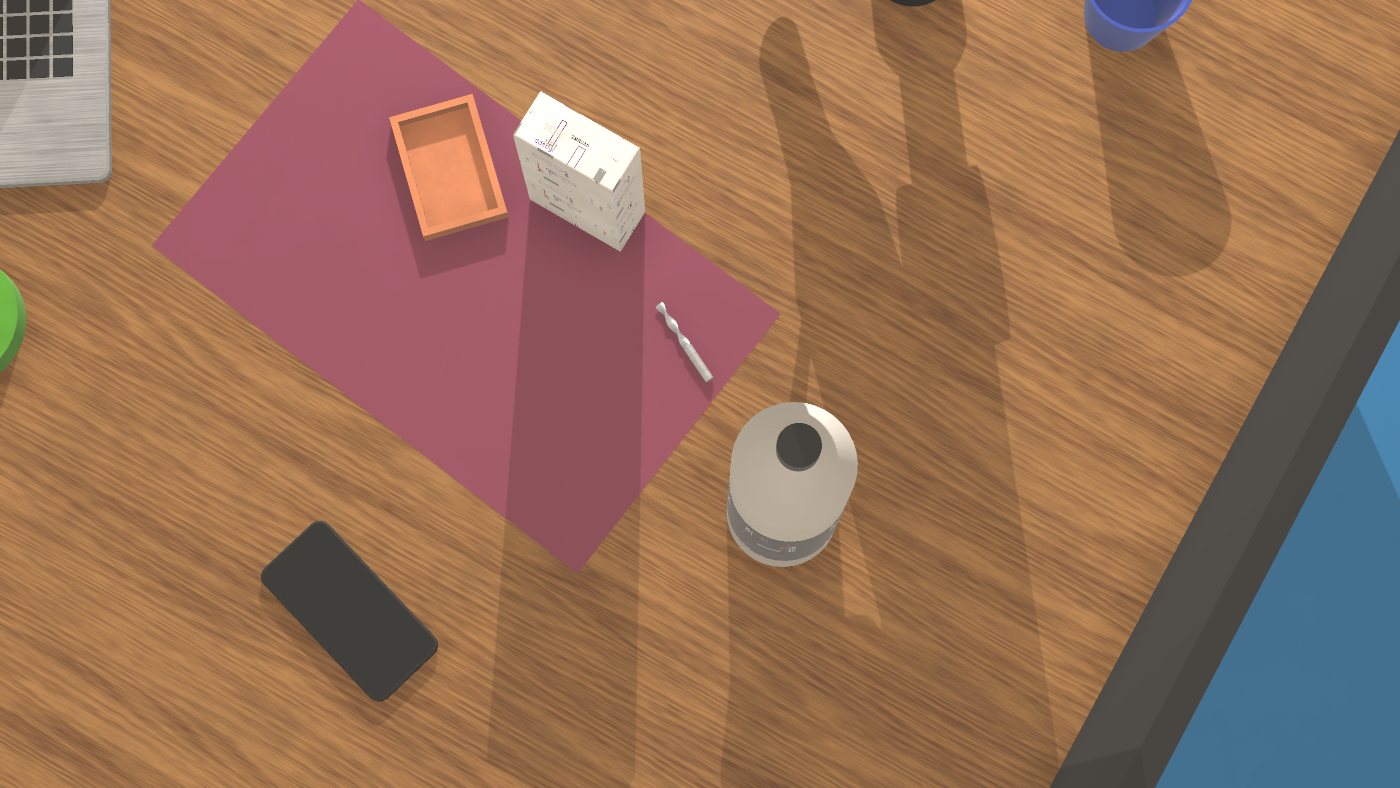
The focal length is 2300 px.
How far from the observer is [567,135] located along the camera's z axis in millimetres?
1695

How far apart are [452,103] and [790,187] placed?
0.283 meters

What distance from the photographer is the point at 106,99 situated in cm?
187.2

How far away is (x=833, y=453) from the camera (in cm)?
155.7

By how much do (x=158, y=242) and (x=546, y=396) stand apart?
1.117 feet

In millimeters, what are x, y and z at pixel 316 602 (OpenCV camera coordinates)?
(-300, 163, 1797)

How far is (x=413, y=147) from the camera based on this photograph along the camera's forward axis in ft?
6.145

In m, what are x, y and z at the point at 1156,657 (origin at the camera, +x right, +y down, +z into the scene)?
(0.320, 0.184, 1.608)

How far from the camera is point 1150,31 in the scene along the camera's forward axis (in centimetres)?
180.9

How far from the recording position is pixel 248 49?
1.892 meters

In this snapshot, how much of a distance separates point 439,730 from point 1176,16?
31.70 inches

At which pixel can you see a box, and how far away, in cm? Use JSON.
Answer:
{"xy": [581, 171], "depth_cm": 168.9}

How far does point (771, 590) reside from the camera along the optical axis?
5.930ft

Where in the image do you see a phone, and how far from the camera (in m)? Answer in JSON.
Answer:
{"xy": [349, 611], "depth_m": 1.796}

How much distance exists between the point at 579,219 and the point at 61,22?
461 mm

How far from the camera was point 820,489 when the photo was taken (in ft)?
5.108
